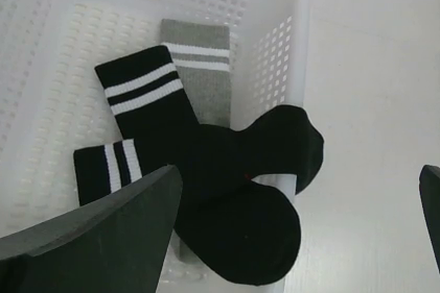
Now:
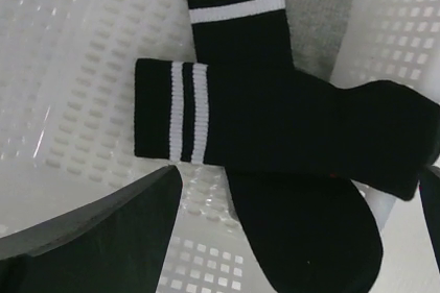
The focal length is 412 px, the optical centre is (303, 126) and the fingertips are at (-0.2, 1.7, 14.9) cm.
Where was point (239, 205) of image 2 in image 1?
[184, 233]
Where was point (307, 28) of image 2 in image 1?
[203, 100]
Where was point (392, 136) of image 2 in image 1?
[280, 137]
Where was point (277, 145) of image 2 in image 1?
[202, 177]
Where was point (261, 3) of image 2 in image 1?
[165, 88]
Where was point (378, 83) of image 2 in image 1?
[263, 115]
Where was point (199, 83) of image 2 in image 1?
[129, 153]
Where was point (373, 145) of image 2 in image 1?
[270, 147]
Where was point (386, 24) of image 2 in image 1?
[257, 85]
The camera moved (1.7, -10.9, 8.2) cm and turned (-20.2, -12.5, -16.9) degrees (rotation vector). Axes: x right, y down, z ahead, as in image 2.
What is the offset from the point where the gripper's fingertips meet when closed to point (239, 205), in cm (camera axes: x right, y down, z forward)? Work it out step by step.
Same point in image 1: (184, 233)
Lens distortion: small
Corrected for the turn = (184, 233) rotated by (20.2, 12.5, 16.9) degrees = (274, 61)
Disparity in y = 61 - 205 = -144 px
Pixels from centre = 61 - 126 = -65 px
Depth = (focal length × move down - pixels from centre × move ahead) / disparity = (412 × (-10.9) - (-65) × 8.2) / (-144) = (-4490.8 - (-533)) / (-144) = -3957.8 / (-144) = 27.5 cm
Right of the camera = (x - centre x) × depth / focal length = (239 - 303) × 27.5 / 412 = -4.3 cm
Down from the camera = (y - centre y) × depth / focal length = (205 - 126) × 27.5 / 412 = 5.3 cm
From the fingertips = (right, down, depth) - fingertips = (-4.3, 5.3, 27.5) - (-0.2, 1.7, 14.9) = (-4.1, 3.6, 12.6) cm
Between the fingers? no
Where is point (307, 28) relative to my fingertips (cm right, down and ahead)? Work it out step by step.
Same point in image 1: (203, 100)
Lens distortion: small
Corrected for the turn = (203, 100) rotated by (20.2, 12.5, 16.9) degrees = (324, -69)
Disparity in y = -69 - 28 = -97 px
Pixels from centre = -69 - 126 = -195 px
Depth = (focal length × move down - pixels from centre × move ahead) / disparity = (412 × (-10.9) - (-195) × 8.2) / (-97) = (-4490.8 - (-1599)) / (-97) = -2891.8 / (-97) = 29.8 cm
Right of the camera = (x - centre x) × depth / focal length = (307 - 303) × 29.8 / 412 = 0.3 cm
Down from the camera = (y - centre y) × depth / focal length = (28 - 126) × 29.8 / 412 = -7.1 cm
From the fingertips = (right, down, depth) - fingertips = (0.3, -7.1, 29.8) - (-0.2, 1.7, 14.9) = (0.5, -8.8, 14.9) cm
Between the fingers? no
